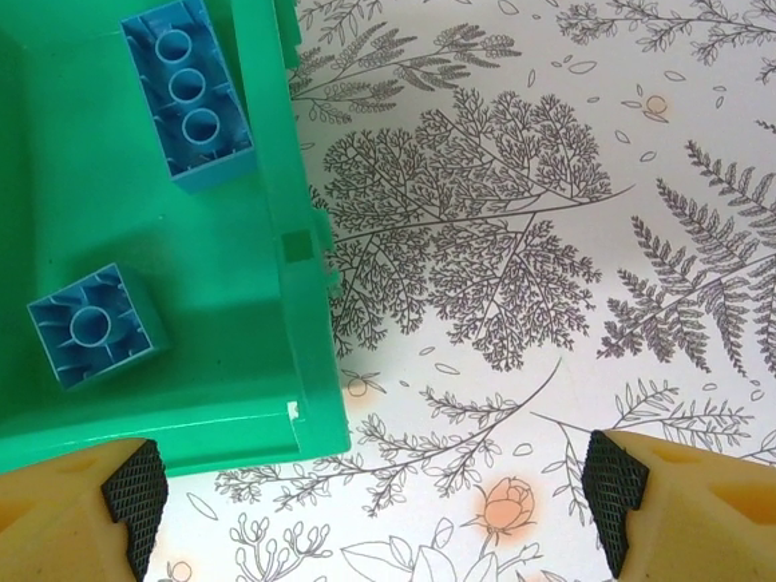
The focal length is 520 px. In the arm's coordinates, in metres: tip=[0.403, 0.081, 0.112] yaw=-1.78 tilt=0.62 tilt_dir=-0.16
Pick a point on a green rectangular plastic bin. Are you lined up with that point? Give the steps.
Green rectangular plastic bin: at (56, 187)
Where the gripper would land if lowered straight down: (380, 407)
Gap right in the picture ≈ -0.123 m
Gap up in the picture ≈ 0.083 m
Picture right, in the arm's axes = (cos(yaw), sin(yaw)) = (cos(-1.78), sin(-1.78)) = (-0.208, -0.978)
Picture up, in the arm's axes = (-sin(yaw), cos(yaw)) = (0.978, -0.208)
Move = gap right * picture right + gap up * picture up = -0.123 * (-0.208, -0.978) + 0.083 * (0.978, -0.208) = (0.107, 0.103) m
Goal = tip + move = (0.403, 0.081) + (0.107, 0.103) = (0.510, 0.184) m
Length of the move = sqrt(0.107^2 + 0.103^2) = 0.149 m
Lined up (within 0.02 m)? 0.149 >= 0.02, so no
